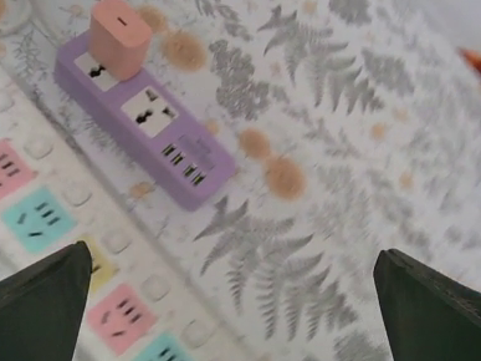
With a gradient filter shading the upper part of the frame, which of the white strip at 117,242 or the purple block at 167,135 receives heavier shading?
the purple block
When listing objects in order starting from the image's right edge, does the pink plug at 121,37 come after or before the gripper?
after
